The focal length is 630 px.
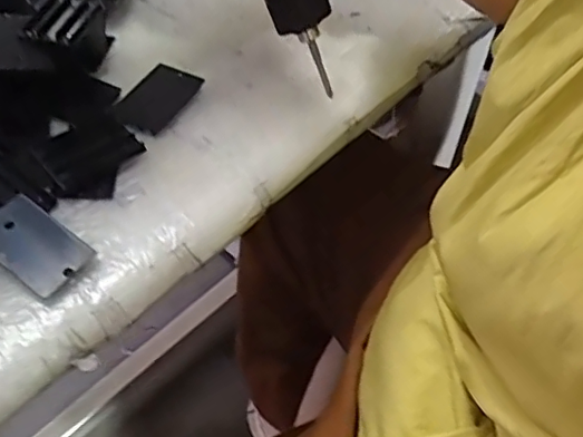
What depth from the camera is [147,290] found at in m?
0.320

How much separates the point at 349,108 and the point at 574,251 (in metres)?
0.232

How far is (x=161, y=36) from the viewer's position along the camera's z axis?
0.436m

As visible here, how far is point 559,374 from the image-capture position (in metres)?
0.210

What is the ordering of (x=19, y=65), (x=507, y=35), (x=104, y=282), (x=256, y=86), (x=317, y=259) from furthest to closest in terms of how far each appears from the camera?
(x=317, y=259), (x=256, y=86), (x=19, y=65), (x=104, y=282), (x=507, y=35)

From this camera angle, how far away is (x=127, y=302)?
31.4 centimetres

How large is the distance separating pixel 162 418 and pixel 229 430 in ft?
0.398

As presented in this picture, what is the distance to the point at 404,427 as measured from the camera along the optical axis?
353mm

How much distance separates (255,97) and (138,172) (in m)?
0.093

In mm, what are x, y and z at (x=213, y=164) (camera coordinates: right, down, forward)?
(-46, -31, 370)

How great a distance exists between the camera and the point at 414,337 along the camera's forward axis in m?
0.372

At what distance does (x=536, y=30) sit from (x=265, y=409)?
1.950 feet

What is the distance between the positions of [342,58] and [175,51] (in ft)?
0.364

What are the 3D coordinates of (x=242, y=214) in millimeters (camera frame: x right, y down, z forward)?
(-28, -2, 353)

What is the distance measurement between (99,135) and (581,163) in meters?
0.258

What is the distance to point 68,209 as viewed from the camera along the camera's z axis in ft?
1.122

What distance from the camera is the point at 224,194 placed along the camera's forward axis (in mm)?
357

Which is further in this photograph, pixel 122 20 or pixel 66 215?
pixel 122 20

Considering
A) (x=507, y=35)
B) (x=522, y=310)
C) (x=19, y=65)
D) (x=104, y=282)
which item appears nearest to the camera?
(x=522, y=310)

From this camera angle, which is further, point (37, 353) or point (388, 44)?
point (388, 44)

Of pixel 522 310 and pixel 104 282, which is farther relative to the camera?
pixel 104 282

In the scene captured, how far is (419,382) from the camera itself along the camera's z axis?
0.358m

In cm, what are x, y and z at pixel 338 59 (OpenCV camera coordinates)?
(2.9, -10.3, 42.5)
